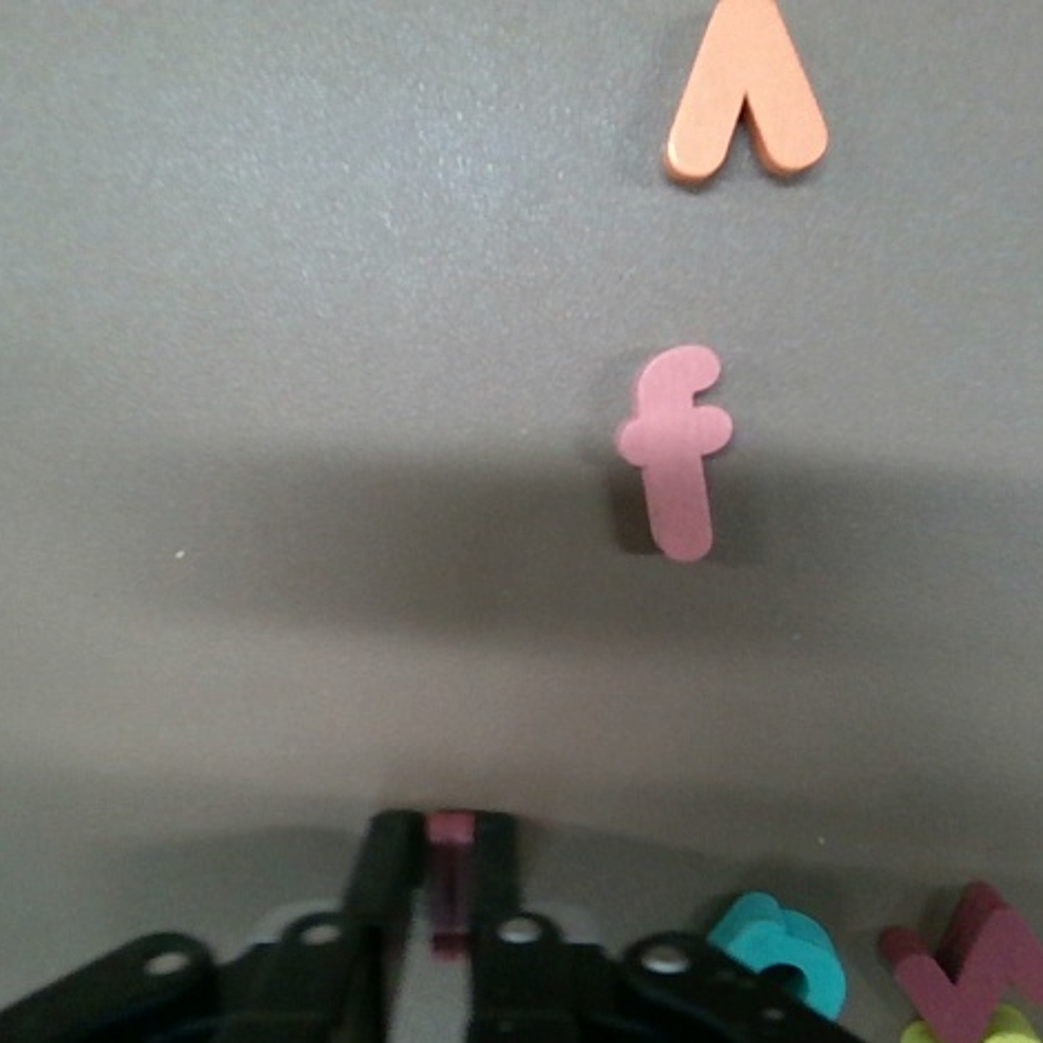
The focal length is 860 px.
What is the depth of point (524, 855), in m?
0.157
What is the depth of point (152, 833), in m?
0.159
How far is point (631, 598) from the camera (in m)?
0.145
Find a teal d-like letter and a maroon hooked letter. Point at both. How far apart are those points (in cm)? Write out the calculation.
Teal d-like letter: pixel (771, 946), depth ≈ 14.9 cm
Maroon hooked letter: pixel (973, 955), depth ≈ 14.9 cm
Offset in the image plane ≈ 3.5 cm
Depth offset = 14.9 − 14.9 = 0.0 cm
Total distance = √(offset in the image plane² + depth offset²) = √(3.5² + 0.0²) = 3.5 cm
